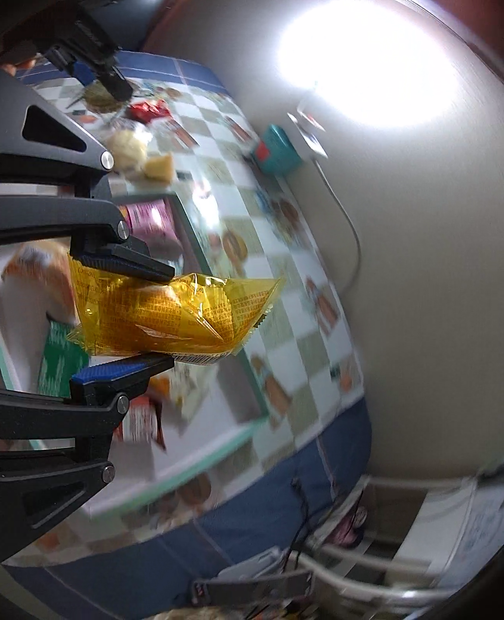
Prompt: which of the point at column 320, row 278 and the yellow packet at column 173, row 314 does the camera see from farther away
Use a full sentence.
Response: Of the point at column 320, row 278 and the yellow packet at column 173, row 314, the more distant from the viewpoint is the point at column 320, row 278.

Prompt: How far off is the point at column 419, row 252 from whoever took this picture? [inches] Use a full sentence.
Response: The point at column 419, row 252 is at a depth of 11.3 inches.

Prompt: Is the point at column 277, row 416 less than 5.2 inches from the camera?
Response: No.

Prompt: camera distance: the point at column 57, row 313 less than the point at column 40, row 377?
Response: No.

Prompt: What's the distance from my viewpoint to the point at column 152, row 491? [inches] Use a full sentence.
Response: The point at column 152, row 491 appears at a camera distance of 6.8 inches.

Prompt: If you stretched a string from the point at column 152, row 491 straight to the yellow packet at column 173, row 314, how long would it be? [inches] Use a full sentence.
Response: The segment joining the point at column 152, row 491 and the yellow packet at column 173, row 314 has a length of 7.5 inches.

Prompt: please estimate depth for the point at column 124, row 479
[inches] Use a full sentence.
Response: The camera is separated from the point at column 124, row 479 by 7.0 inches.

